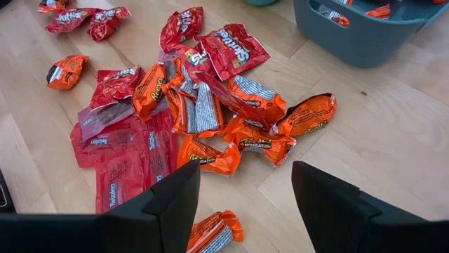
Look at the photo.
The orange candy at (219, 161) within 6cm of the fingers' ends?
1) No 2) Yes
-> 1) No
Vertically, in the tool's frame, how far is it from the tool tip's line to the red candy packet at (237, 53)?
1) 4.3cm down 2) 4.3cm up
-> 2) 4.3cm up
left or right for the teal bin at (363, 43)
1) right 2) left
-> 1) right
After a 20cm push forward along its pointing axis, is the end effector still shy of the teal bin at (363, 43)?
1) No 2) Yes
-> 1) No
How much up-down offset separates the teal bin at (363, 43) from the TCP's approach line in the tool frame?
1) 5.5cm down 2) 5.5cm up
-> 2) 5.5cm up
